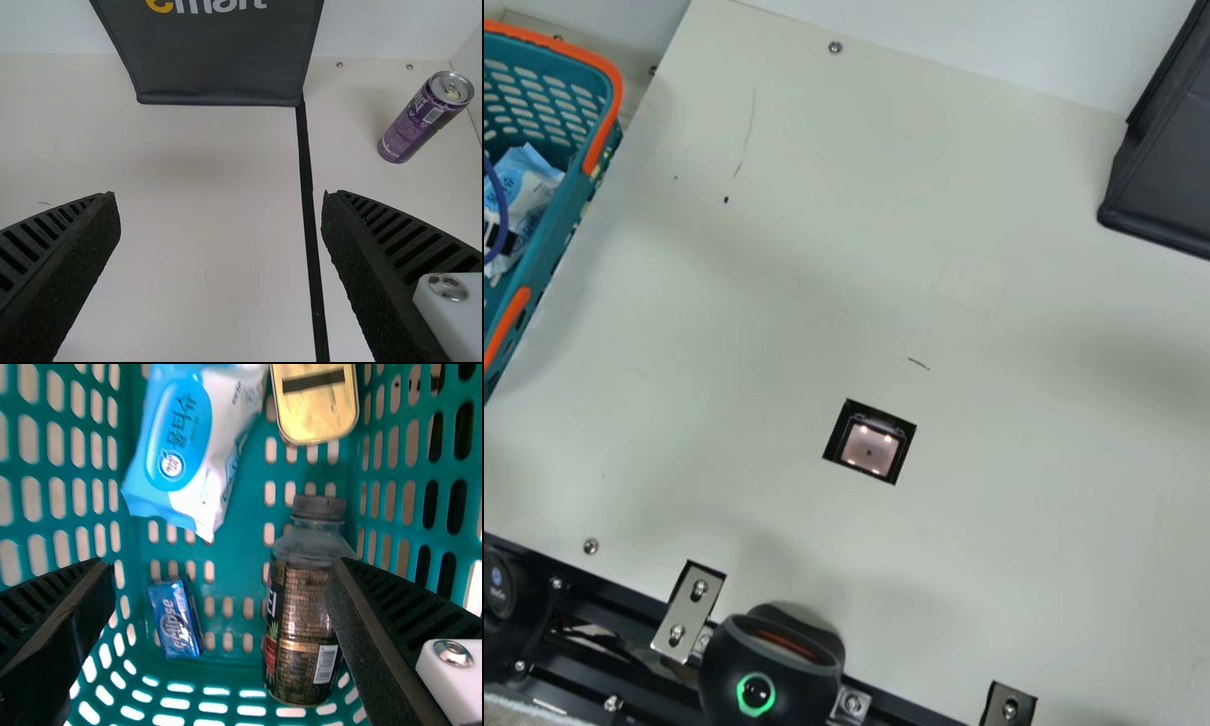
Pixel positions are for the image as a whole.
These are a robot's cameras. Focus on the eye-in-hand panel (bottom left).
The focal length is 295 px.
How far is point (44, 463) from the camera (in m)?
0.175
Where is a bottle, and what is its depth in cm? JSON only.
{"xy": [299, 621], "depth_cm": 21.1}
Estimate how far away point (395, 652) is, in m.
0.070
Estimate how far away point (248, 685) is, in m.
0.274
